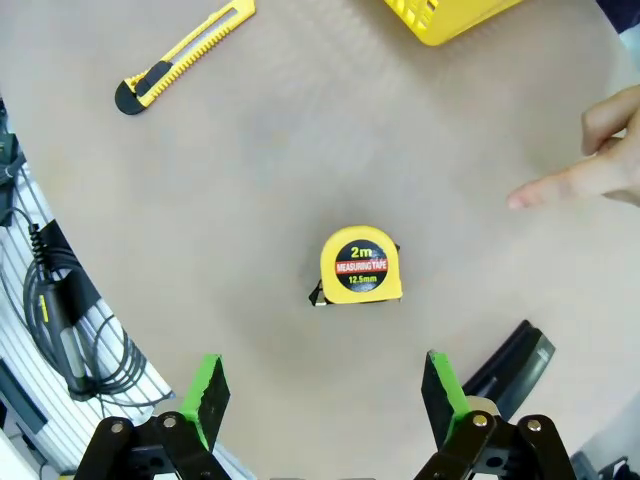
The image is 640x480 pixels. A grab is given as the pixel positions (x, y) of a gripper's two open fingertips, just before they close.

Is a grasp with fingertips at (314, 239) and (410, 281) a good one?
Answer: Yes

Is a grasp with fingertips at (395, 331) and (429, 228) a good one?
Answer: No

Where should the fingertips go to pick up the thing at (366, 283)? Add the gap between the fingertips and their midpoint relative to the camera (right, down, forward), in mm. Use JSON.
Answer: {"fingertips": [[295, 283], [403, 243]], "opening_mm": 90, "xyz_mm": [23, 12, 281]}

